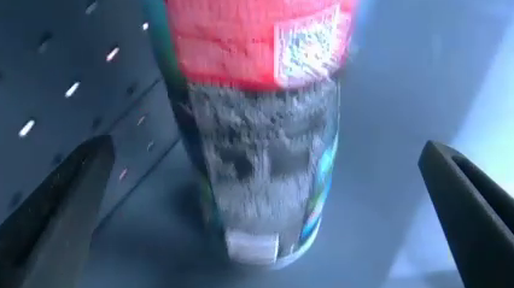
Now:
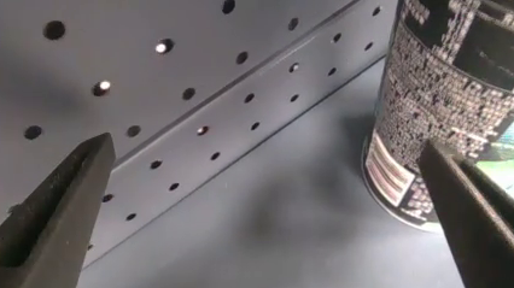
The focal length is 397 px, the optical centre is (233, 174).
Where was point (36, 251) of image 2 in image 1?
on the gripper
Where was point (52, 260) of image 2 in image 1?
on the gripper
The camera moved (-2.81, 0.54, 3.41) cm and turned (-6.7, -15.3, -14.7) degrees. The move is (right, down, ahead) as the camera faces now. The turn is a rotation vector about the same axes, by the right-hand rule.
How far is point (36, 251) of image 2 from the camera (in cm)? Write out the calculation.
In image 1: it moves with the camera, so can't triangulate
Estimated depth: about 8.0 cm
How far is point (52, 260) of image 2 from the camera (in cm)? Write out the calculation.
In image 1: it moves with the camera, so can't triangulate
Estimated depth: about 8.5 cm
